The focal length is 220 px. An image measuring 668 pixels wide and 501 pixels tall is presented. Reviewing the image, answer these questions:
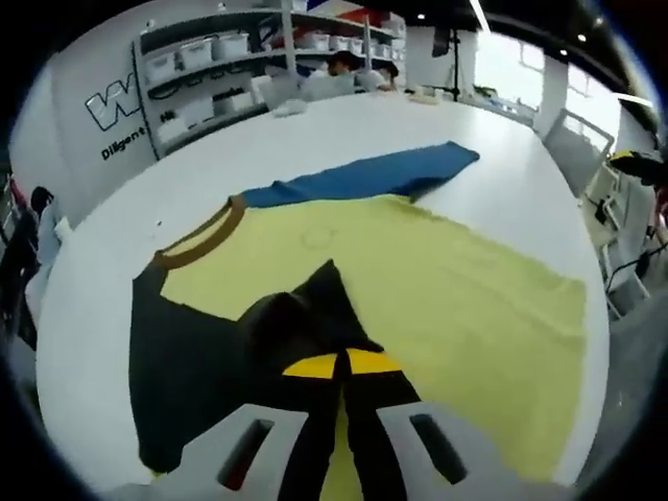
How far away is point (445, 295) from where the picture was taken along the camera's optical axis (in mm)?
153

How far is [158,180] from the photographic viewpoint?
413mm

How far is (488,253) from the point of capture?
180mm

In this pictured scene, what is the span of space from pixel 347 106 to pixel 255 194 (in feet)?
2.459

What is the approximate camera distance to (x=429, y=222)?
0.704ft

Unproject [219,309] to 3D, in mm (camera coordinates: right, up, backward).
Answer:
(-93, -47, -152)

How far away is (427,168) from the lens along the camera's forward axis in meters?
0.299

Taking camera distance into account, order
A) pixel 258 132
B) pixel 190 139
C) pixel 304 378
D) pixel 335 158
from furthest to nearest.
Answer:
pixel 190 139 → pixel 258 132 → pixel 335 158 → pixel 304 378

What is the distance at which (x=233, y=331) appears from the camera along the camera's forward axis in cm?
13.6

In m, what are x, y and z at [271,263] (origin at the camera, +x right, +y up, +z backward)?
(-0.057, -0.012, -0.185)

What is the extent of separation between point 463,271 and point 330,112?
0.756 metres

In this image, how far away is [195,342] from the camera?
0.418 feet

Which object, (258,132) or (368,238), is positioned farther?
(258,132)

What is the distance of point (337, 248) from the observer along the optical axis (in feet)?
0.634

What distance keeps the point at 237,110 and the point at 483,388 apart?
2360 millimetres

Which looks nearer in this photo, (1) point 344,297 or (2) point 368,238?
(1) point 344,297

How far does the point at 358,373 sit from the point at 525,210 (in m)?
0.323

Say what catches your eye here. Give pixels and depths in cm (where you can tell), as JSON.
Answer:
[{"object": "blue sleeve", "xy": [365, 180], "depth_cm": 27.4}, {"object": "black sleeve", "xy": [198, 365], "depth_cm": 11.4}, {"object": "brown collar", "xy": [198, 242], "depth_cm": 20.6}, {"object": "white table", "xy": [94, 270]}]
